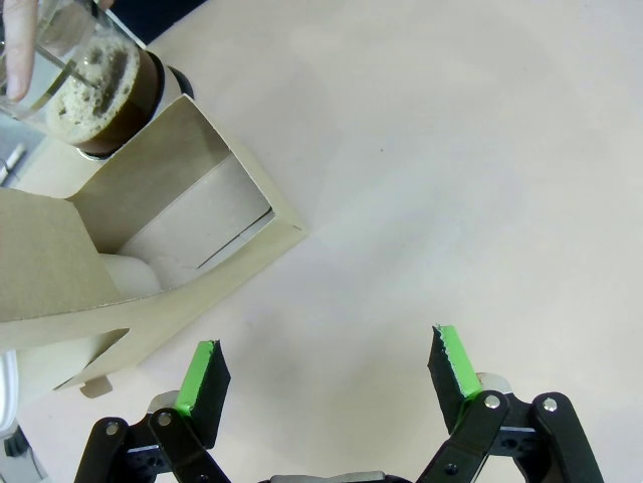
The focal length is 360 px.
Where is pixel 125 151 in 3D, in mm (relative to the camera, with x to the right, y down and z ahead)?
(-108, -53, 177)

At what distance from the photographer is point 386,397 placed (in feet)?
0.75

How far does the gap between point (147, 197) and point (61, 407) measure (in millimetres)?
229

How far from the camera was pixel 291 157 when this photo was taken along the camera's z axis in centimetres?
25.3

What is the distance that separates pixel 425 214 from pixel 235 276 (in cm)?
13.0

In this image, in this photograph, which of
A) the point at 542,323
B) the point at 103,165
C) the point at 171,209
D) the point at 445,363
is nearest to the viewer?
the point at 445,363

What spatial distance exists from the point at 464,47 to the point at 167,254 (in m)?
0.28

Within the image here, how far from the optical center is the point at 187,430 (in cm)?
8.3

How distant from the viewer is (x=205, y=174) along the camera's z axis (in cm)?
25.9

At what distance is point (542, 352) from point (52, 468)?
474 millimetres

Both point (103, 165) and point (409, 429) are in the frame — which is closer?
point (103, 165)

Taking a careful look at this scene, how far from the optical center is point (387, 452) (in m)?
0.22

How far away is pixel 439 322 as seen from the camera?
0.23 meters

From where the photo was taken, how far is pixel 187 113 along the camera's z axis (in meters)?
0.18

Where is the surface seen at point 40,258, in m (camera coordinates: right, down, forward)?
(-0.115, 0.005, 0.118)

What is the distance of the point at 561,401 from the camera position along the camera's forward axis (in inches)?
3.16

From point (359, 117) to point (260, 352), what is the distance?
18.0 centimetres

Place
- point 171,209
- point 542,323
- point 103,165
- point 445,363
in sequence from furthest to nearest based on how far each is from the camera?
point 171,209 → point 542,323 → point 103,165 → point 445,363

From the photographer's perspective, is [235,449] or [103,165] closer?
[103,165]

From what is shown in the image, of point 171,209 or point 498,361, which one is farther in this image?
point 171,209

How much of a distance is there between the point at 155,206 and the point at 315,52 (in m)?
0.17

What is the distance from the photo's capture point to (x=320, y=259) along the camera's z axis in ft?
0.80

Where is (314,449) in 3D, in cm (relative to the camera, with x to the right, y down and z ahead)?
(-0.4, 14.3, 23.1)
